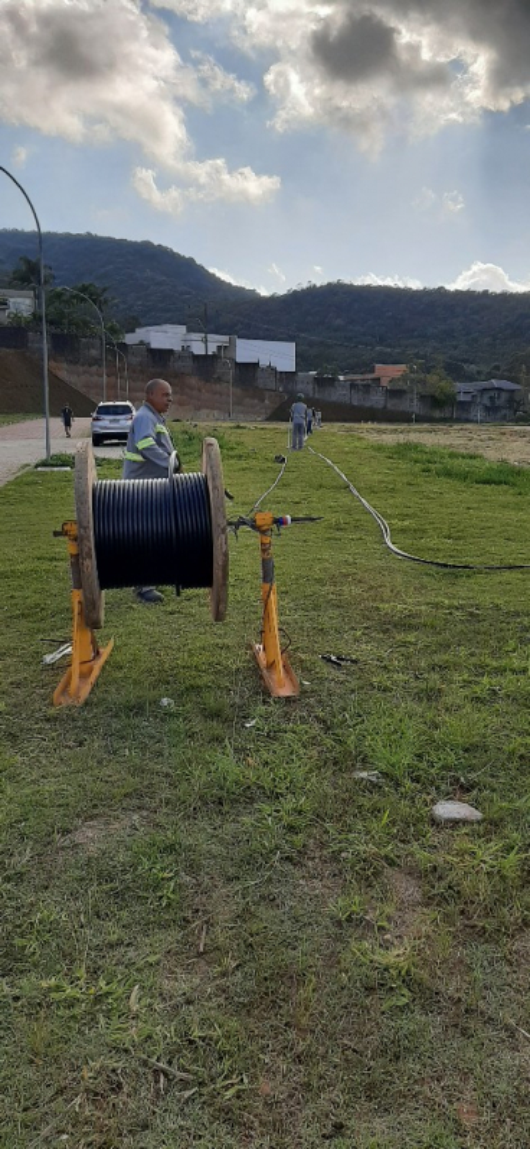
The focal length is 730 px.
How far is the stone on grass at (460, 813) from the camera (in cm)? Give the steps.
Edges: (431, 814), (482, 814)
True size: about 22.3 cm
Apparent size = 482 - 431 = 51 px
Distance from the camera = focal length * true size / apparent size = 730 * 22.3 / 51 = 319.2 cm
